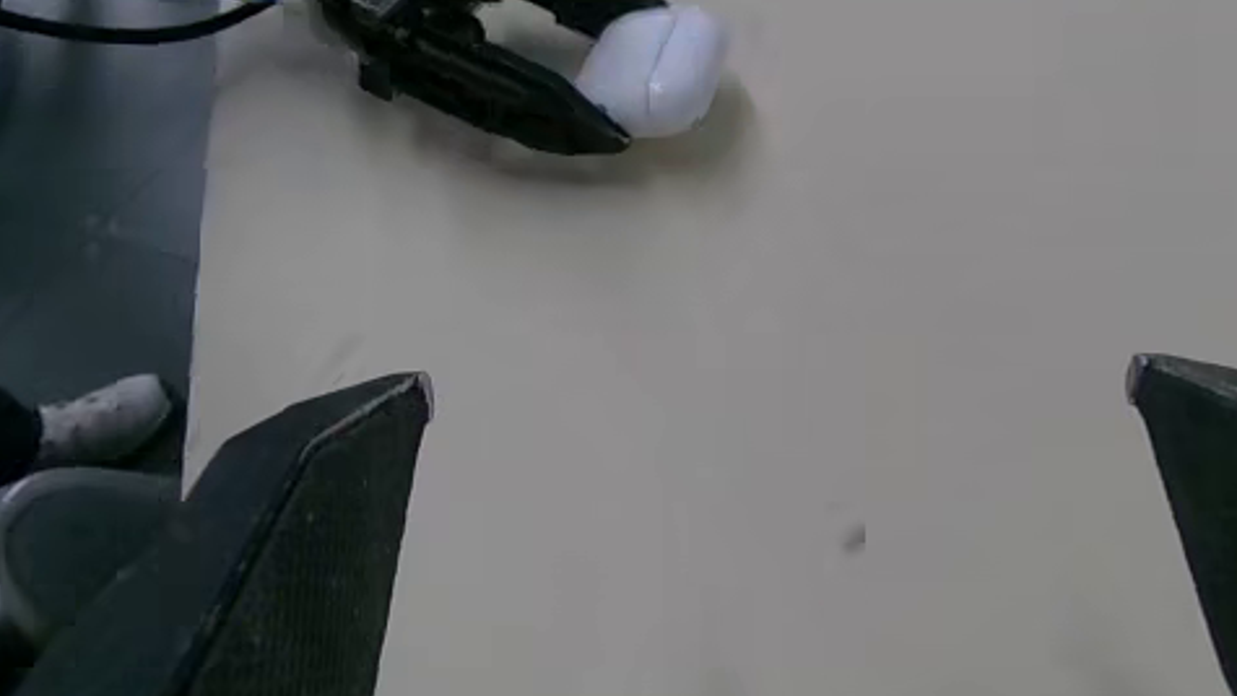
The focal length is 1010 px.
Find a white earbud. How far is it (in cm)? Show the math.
Position in the image: (650, 74)
Opposite edges: (604, 35), (713, 101)
Span in the image = √((713 − 604)² + (101 − 35)²) = 127 px
True span ≈ 4.0 cm
Distance from the camera = focal length × true span / span in the image = 1010 × 4.0 / 127 = 31.8 cm
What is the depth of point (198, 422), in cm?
28.3
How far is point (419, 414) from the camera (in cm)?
10.1
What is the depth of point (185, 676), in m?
0.06
